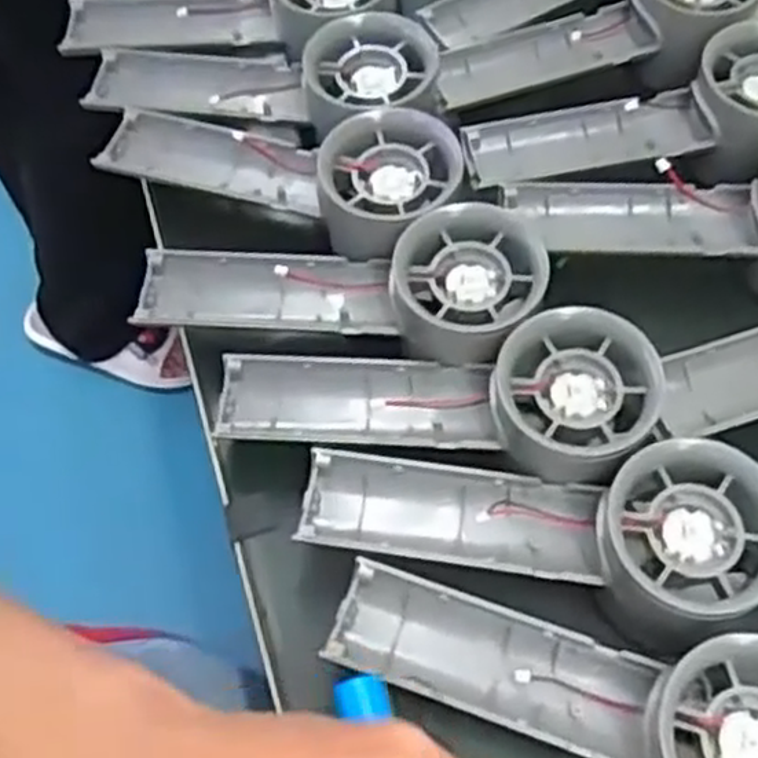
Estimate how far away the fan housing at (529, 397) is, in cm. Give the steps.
Opposite edges: (226, 361), (658, 417)
Physical span ≈ 15.4 cm
Apparent span = √((658 - 226)² + (417 - 361)²) = 436 px
Focal length ≈ 970 px
Distance from the camera = focal length · physical span / apparent span = 970 · 15.4 / 436 = 34.3 cm
